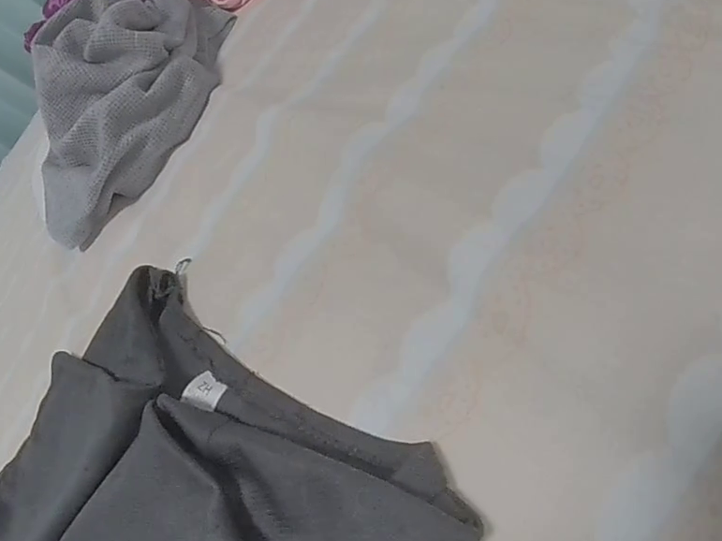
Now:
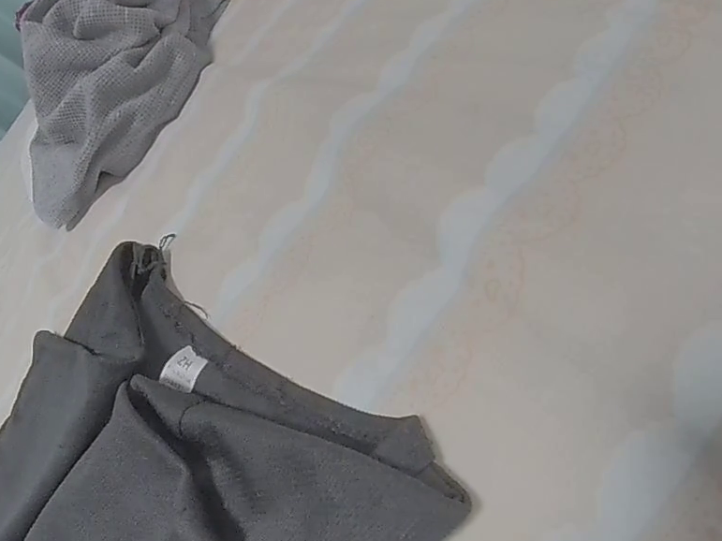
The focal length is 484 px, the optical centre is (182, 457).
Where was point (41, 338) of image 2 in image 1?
[59, 359]
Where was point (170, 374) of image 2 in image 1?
[192, 397]
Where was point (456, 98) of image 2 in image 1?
[464, 130]
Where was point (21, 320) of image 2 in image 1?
[37, 339]
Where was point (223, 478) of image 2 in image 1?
[252, 497]
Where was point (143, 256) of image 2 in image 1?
[160, 281]
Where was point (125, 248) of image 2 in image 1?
[143, 272]
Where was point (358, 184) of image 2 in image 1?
[370, 215]
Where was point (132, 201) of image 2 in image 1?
[146, 224]
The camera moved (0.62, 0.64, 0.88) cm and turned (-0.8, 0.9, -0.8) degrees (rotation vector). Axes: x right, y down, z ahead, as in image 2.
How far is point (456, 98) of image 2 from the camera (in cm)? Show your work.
In image 1: (464, 130)
Lens distortion: too large to triangulate
Estimated depth ~ 13.5 cm
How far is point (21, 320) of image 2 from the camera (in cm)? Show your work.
In image 1: (37, 339)
Lens distortion: too large to triangulate
Estimated depth ~ 37.5 cm
